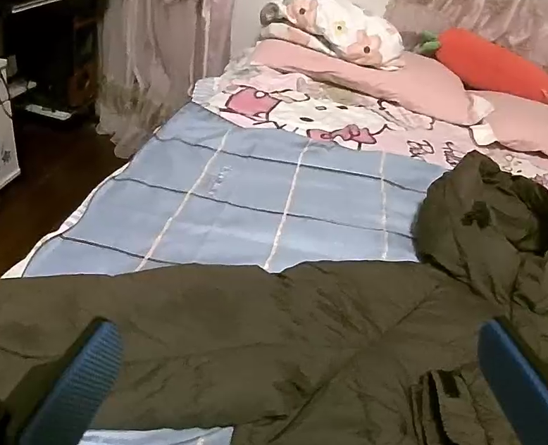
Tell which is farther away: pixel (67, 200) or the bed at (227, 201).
Comparing how far pixel (67, 200) and the bed at (227, 201) are from the camera, the farther is pixel (67, 200).
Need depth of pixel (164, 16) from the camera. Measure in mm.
The estimated depth of pixel (164, 16) from the camera is 1434 millimetres.
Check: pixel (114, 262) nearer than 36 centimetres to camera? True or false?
False
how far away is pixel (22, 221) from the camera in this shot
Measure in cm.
The estimated depth of pixel (22, 221) from the camera is 129.7 centimetres.
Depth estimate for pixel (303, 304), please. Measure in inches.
Pixel (303, 304) is at a depth of 18.8 inches.
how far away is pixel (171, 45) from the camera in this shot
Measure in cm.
The estimated depth of pixel (171, 45) from the camera is 150.8 centimetres.
